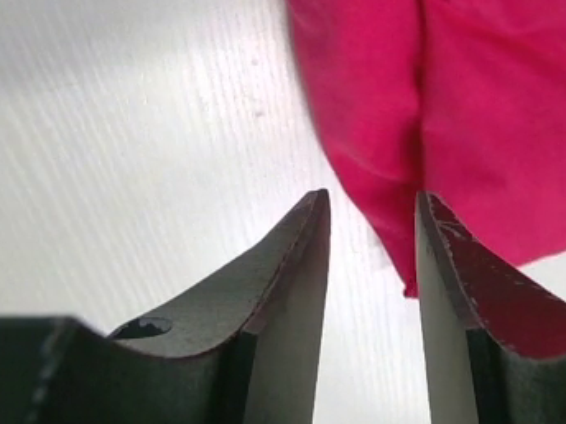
**Question:** Report fingertip-to-pink cloth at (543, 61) range. I need it in cm.
**Answer:** 13.0 centimetres.

